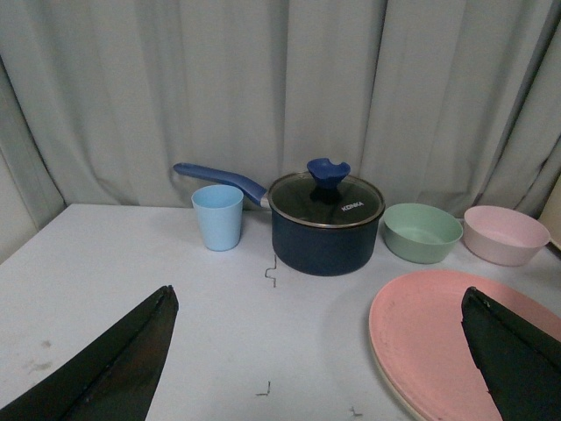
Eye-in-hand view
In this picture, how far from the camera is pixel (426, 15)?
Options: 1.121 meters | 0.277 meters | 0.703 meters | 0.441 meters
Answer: 0.441 meters
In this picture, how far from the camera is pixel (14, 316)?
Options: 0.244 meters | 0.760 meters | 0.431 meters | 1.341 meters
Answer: 0.431 meters
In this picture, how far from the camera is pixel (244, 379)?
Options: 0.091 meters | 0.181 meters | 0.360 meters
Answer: 0.360 meters
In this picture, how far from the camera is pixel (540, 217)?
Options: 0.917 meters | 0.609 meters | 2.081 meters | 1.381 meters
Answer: 0.609 meters
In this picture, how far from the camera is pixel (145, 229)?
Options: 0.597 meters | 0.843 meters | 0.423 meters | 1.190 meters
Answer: 0.597 meters
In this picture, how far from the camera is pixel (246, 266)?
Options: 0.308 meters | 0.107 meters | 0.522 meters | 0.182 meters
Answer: 0.522 meters
